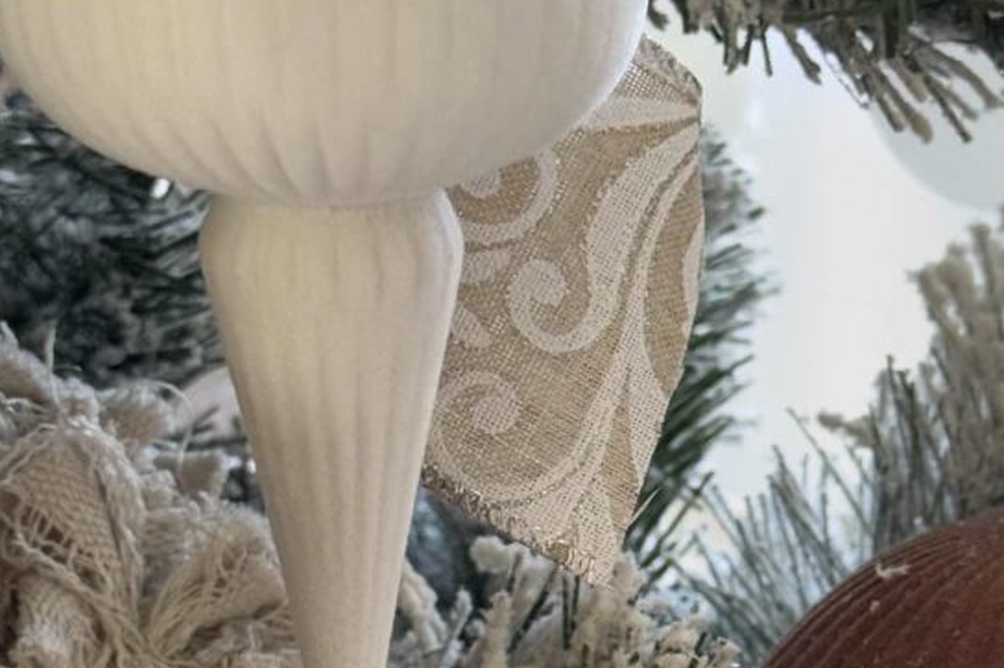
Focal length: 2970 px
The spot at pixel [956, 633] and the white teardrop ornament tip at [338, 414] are 11.6 cm apart.
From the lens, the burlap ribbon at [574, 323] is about 43.6 cm away.
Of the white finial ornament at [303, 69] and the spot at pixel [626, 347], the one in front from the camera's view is the white finial ornament at [303, 69].
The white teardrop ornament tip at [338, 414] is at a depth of 36.8 cm.
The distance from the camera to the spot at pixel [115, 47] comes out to 33.4 cm.
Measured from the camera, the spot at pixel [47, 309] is 51.8 cm away.
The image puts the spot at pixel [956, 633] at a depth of 44.2 cm.
